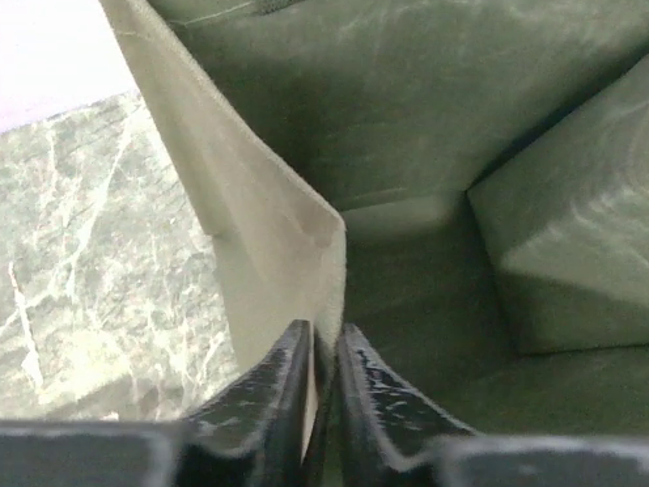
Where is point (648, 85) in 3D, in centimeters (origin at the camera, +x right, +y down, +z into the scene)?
(12.6, -6.1, 19.9)

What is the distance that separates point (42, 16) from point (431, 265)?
0.346m

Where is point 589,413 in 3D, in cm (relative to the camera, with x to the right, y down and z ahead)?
(13.0, 8.3, 24.6)

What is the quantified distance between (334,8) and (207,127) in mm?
71

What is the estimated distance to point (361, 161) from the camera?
34.3cm

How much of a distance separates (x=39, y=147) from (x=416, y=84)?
1.147ft

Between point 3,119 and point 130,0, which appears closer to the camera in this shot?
point 130,0

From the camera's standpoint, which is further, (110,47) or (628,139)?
(110,47)

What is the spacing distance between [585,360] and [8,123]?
48.8cm

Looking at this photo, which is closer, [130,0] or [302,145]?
[130,0]

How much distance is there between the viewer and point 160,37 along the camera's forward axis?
150mm

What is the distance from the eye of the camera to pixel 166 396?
40.3cm

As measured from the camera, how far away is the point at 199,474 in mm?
41

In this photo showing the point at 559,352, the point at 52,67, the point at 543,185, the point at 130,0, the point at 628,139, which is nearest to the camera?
the point at 130,0

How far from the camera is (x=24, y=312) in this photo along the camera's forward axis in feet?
1.359

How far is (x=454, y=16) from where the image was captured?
22.2cm

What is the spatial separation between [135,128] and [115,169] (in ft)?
0.134

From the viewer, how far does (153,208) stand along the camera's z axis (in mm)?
440

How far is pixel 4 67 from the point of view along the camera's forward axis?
1.298 feet

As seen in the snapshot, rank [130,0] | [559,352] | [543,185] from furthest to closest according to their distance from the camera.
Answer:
[559,352], [543,185], [130,0]

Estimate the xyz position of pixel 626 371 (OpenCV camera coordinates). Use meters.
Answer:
(0.153, 0.065, 0.254)

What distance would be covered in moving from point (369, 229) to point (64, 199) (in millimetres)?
261

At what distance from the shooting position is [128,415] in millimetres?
398
